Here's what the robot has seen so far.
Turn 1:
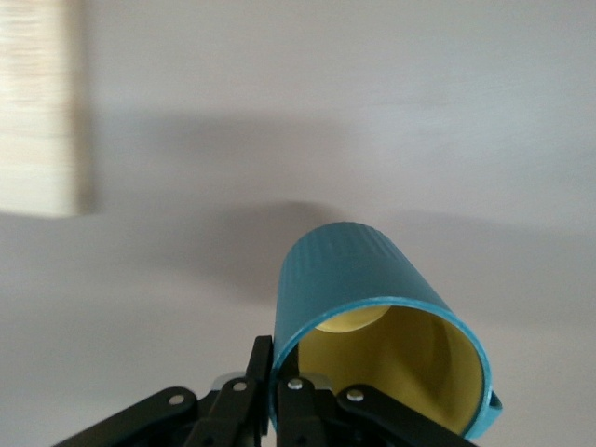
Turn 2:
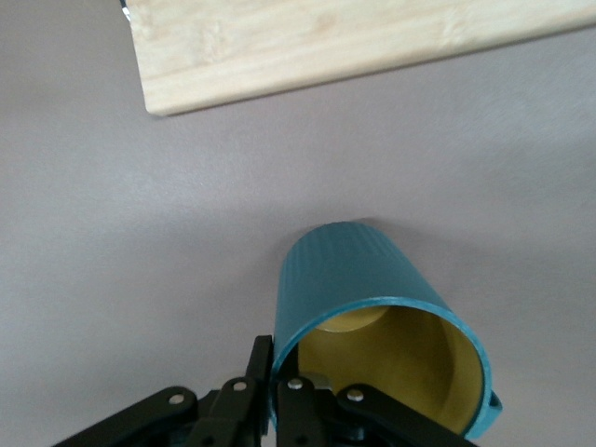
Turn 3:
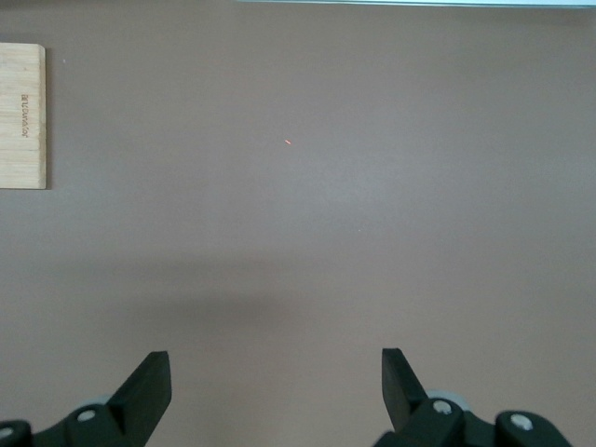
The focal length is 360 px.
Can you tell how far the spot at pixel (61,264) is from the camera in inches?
24.4 inches
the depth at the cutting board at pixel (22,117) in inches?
23.4 inches
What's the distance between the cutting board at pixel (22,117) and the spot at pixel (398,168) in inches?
25.1 inches
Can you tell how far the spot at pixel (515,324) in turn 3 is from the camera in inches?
25.1 inches
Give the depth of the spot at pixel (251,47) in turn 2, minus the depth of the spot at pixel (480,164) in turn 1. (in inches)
-2.7 inches
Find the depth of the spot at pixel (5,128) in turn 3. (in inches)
23.3 inches
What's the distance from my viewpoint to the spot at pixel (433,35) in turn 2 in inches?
7.5 inches
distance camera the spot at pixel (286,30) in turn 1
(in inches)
10.4 inches
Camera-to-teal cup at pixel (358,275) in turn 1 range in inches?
5.7 inches
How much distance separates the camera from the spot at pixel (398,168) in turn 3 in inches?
24.6 inches
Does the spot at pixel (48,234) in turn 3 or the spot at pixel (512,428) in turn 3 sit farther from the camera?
the spot at pixel (48,234) in turn 3
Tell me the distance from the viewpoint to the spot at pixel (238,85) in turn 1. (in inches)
10.8 inches
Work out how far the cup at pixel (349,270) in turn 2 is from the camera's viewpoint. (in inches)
5.9 inches
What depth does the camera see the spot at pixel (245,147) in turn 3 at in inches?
24.4 inches
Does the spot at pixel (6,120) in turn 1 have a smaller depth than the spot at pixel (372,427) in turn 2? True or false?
false
